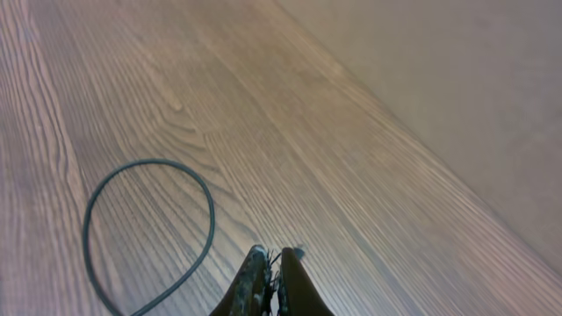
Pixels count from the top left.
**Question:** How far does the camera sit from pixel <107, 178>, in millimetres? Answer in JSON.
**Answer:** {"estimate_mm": 280}

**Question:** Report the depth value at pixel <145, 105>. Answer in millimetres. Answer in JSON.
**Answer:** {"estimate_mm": 343}

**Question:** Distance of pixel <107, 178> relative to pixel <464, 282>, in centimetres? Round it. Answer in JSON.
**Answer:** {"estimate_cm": 36}

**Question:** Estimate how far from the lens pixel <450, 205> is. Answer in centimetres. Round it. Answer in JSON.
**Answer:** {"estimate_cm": 32}

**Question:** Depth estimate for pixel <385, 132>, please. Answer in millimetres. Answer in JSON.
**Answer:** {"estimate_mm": 375}

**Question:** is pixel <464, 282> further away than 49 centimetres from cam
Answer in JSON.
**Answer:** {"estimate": false}

